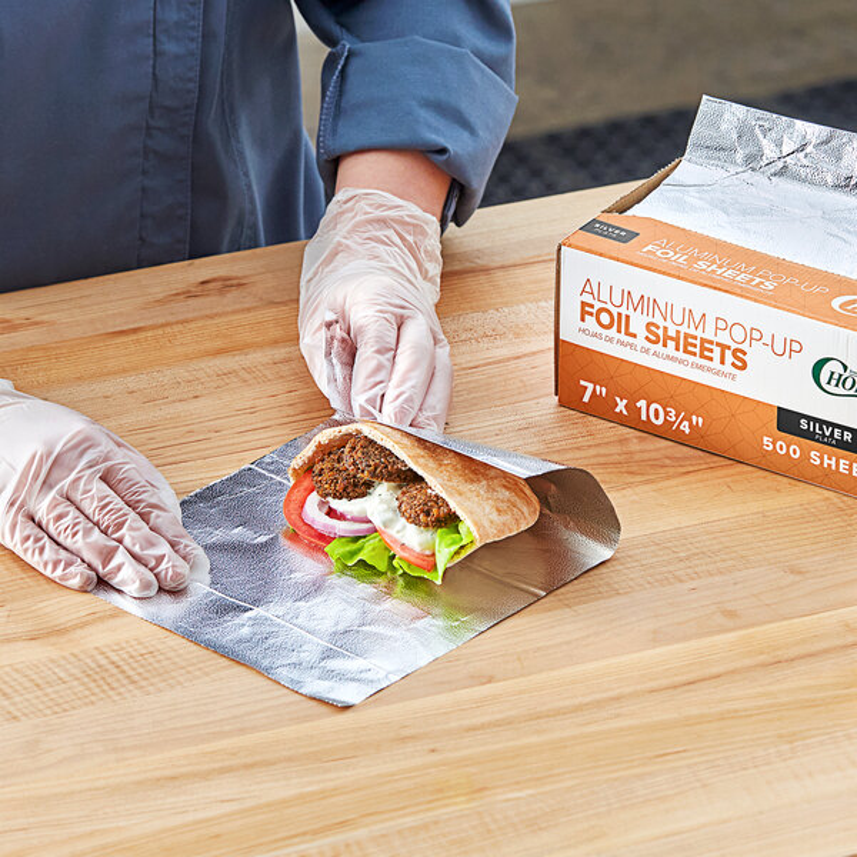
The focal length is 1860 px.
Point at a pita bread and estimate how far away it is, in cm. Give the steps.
Position in the image: (446, 477)
Edges: (320, 432), (537, 514)
Size in pixels = √((537 - 320)² + (514 - 432)²) = 232 px
True size ≈ 13.0 cm
Distance = focal length · true size / size in pixels = 1860 · 13.0 / 232 = 104.2 cm
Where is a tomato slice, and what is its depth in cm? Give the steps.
Position in the image: (297, 507)
Edges: (294, 480), (312, 543)
Size in pixels = √((312 - 294)² + (543 - 480)²) = 66 px
True size ≈ 3.8 cm
Distance = focal length · true size / size in pixels = 1860 · 3.8 / 66 = 107.1 cm
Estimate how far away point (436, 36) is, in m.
1.274
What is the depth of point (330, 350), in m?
1.135
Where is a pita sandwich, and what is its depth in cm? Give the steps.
Position in the image: (437, 486)
Edges: (292, 480), (537, 517)
Size in pixels = √((537 - 292)² + (517 - 480)²) = 248 px
True size ≈ 13.9 cm
Distance = focal length · true size / size in pixels = 1860 · 13.9 / 248 = 104.2 cm
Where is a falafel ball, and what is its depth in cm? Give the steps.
Position in the image: (376, 462)
Edges: (344, 447), (416, 480)
Size in pixels = √((416 - 344)² + (480 - 447)²) = 79 px
True size ≈ 4.5 cm
Distance = focal length · true size / size in pixels = 1860 · 4.5 / 79 = 105.9 cm
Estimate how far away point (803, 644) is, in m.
0.948
